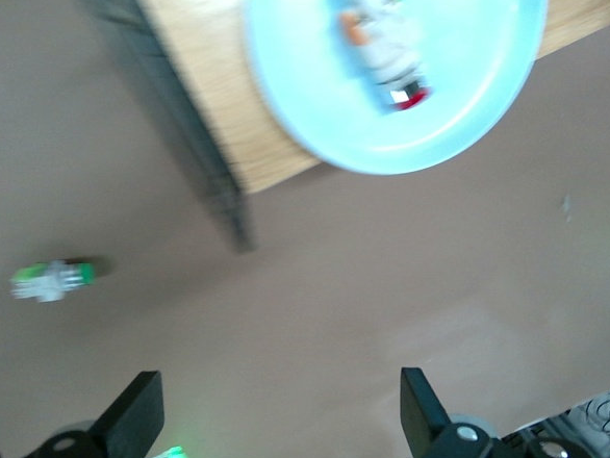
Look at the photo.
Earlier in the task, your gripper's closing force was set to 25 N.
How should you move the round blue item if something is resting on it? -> Slowly, keeping it level
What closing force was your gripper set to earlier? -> 25 N
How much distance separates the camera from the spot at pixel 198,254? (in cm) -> 47.3
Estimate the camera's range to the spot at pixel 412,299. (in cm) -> 55.3
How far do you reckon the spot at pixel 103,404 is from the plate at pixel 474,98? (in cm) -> 56.8
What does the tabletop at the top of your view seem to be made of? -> Light wood or wood-look board
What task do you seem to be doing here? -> Picking up and placing small items
